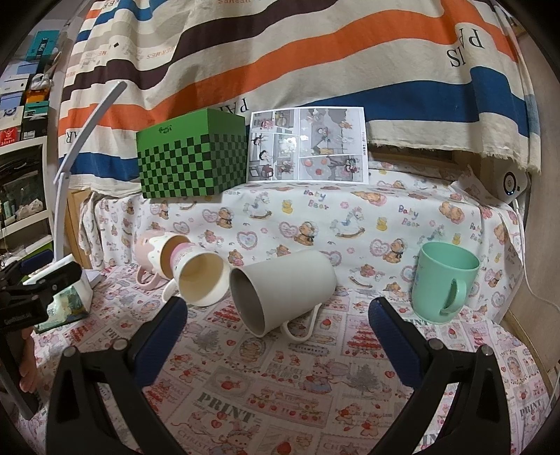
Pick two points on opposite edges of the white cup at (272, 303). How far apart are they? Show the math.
True span: about 12.6 cm
Endpoints: (238, 312), (335, 287)
Span in the image = sqrt((335 - 238)^2 + (312 - 287)^2) = 100 px
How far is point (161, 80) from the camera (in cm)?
31.5
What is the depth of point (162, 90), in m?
0.316
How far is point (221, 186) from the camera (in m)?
0.318
